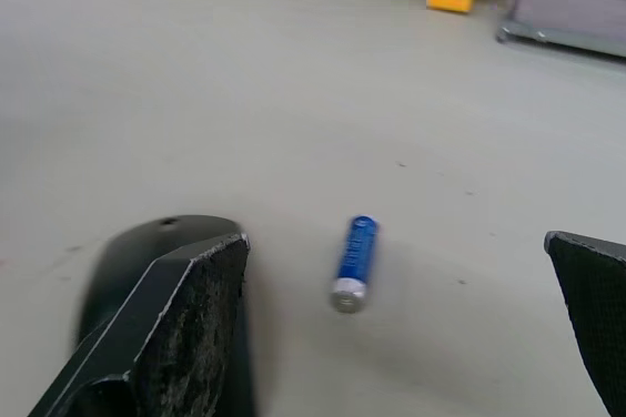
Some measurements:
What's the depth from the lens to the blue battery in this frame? 176 mm
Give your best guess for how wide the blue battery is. 13 mm
